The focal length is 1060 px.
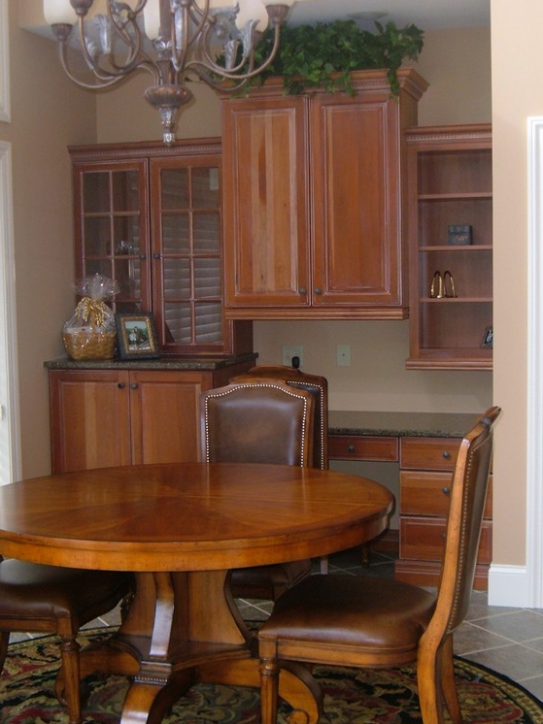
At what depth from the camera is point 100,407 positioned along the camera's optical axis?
16.8 ft

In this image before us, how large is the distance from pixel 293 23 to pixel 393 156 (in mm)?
794

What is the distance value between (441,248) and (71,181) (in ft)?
6.33

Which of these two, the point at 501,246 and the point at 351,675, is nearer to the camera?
the point at 351,675

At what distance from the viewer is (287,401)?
158 inches

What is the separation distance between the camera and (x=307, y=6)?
15.1ft

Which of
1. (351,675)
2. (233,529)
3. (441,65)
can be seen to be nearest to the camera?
(233,529)

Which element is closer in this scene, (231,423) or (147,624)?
(147,624)

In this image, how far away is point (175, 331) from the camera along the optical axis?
17.5 feet

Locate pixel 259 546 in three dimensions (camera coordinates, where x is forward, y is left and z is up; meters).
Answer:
(2.73, 0.03, -0.48)

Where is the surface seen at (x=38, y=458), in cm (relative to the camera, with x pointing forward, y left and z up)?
(512, 113, -47)

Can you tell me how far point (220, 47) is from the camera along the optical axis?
5424 millimetres

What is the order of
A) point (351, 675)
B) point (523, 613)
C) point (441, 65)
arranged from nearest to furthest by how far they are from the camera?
point (351, 675) < point (523, 613) < point (441, 65)

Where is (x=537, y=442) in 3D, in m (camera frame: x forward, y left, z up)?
(4.46, -1.12, -0.34)

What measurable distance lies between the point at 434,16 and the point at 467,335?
4.91ft

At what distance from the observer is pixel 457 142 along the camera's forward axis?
4.84m

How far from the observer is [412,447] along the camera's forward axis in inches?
187

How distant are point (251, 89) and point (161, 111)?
177 cm

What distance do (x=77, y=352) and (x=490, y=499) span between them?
82.0 inches

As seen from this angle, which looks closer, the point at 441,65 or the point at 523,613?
the point at 523,613

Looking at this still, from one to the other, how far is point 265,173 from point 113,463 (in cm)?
158

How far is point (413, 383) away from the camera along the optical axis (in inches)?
211

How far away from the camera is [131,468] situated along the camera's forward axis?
382cm
